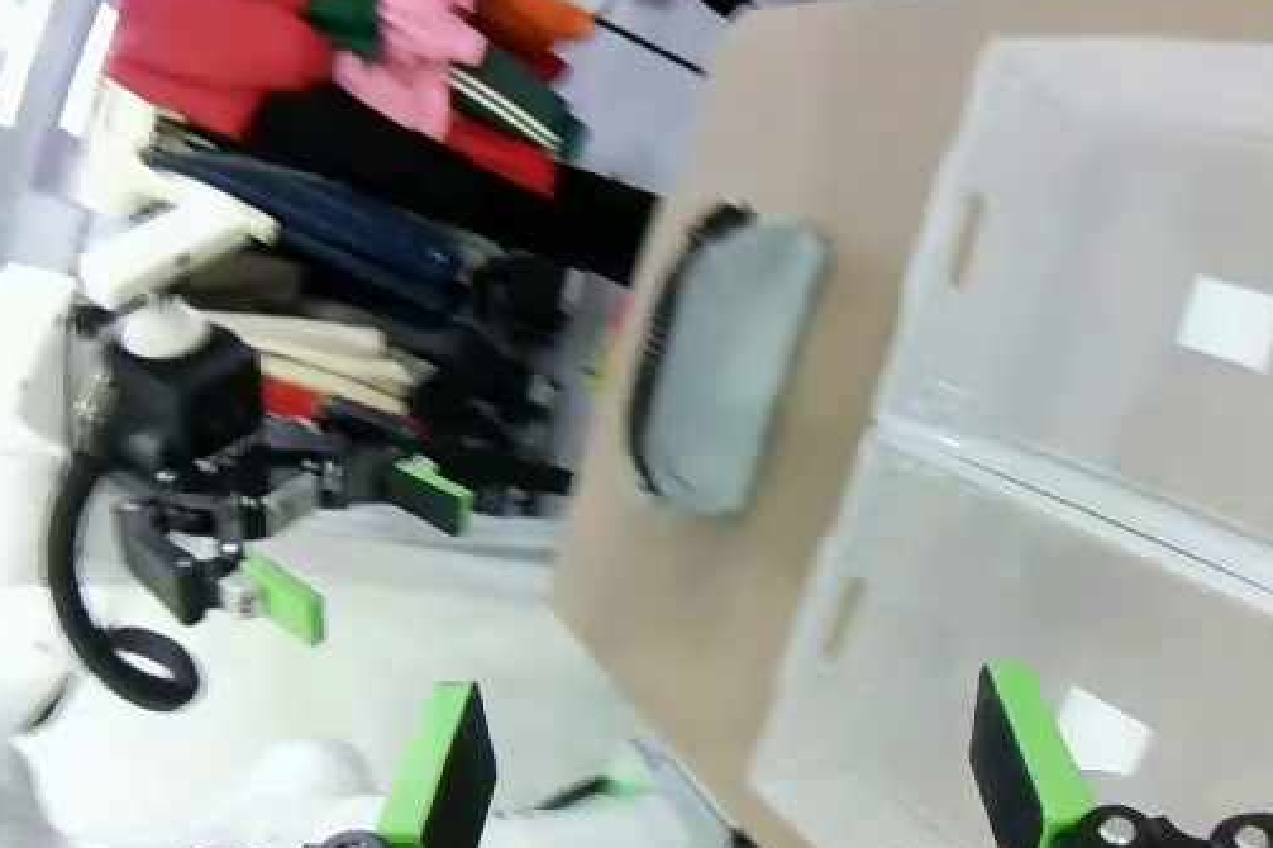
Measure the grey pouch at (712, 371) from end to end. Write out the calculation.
True size ≈ 20.5 cm
Opposite edges: (670, 505), (760, 220)
Apparent size = √((760 - 670)² + (505 - 220)²) = 299 px
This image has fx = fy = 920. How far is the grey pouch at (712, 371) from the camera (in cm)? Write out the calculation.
Depth = focal length · true size / apparent size = 920 · 20.5 / 299 = 63.1 cm
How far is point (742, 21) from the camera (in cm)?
78.8
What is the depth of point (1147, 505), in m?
0.390
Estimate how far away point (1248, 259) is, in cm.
37.8
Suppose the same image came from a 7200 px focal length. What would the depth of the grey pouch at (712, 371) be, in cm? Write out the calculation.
Depth = focal length · true size / apparent size = 7200 · 20.5 / 299 = 493.6 cm
